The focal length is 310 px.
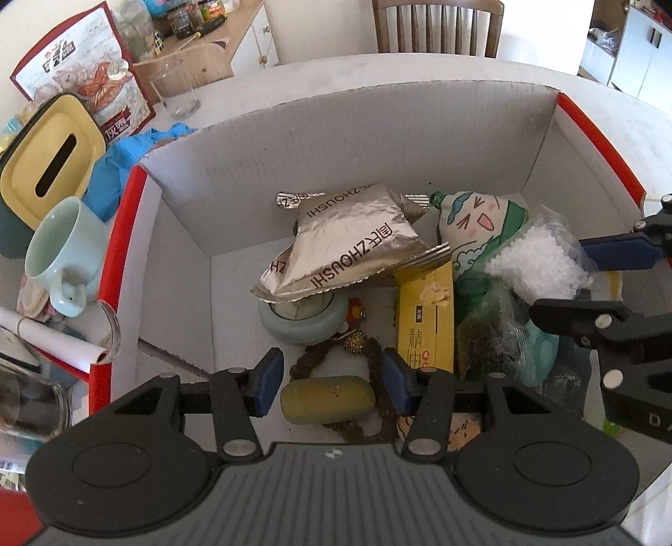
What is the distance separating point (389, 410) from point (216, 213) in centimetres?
16.9

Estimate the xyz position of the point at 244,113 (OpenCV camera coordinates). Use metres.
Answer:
(-0.112, -0.210, 0.347)

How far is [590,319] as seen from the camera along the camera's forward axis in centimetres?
9.0

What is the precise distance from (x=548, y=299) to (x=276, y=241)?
19.1 cm

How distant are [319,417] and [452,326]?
0.09 meters

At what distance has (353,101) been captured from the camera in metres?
0.15

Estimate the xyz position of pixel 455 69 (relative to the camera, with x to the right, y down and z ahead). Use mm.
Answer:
(172, -294, 346)

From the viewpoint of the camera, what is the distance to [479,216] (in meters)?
0.18

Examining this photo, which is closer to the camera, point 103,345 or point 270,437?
point 270,437

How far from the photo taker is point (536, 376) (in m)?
0.13

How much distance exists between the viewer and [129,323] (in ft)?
0.40

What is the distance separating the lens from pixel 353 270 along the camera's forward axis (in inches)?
5.82

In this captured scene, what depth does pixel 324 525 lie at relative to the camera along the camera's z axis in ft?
0.13

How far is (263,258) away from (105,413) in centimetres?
18.3

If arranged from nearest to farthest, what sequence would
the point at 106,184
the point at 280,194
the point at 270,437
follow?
the point at 270,437, the point at 280,194, the point at 106,184

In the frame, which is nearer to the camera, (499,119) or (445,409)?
(445,409)

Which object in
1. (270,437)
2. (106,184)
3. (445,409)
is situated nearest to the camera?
(445,409)

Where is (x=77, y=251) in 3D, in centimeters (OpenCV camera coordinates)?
(-20.8, -2.2, 19.3)

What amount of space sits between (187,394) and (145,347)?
0.06 m

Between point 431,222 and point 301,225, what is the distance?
0.306 feet

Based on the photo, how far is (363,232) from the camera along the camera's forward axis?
0.486ft

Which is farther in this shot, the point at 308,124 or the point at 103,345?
the point at 103,345

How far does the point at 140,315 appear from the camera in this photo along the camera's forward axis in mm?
131
